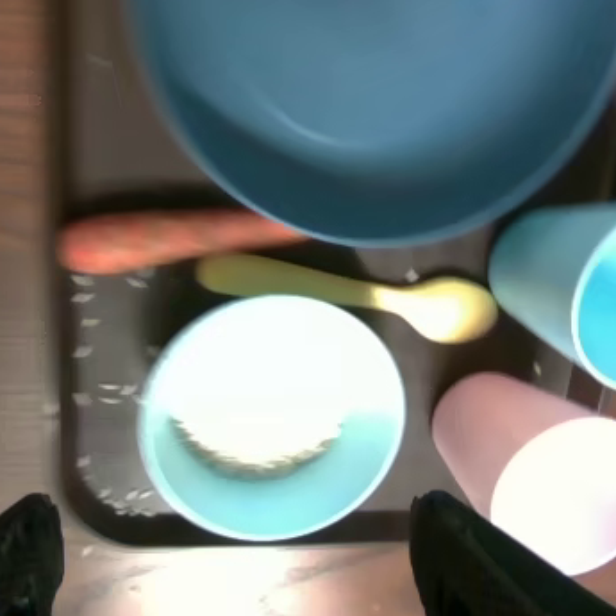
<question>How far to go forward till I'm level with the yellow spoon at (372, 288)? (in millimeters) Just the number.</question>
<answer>200</answer>
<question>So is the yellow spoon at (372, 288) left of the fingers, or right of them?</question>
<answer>right</answer>
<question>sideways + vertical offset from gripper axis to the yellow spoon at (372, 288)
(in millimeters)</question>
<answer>72 right, 44 down</answer>
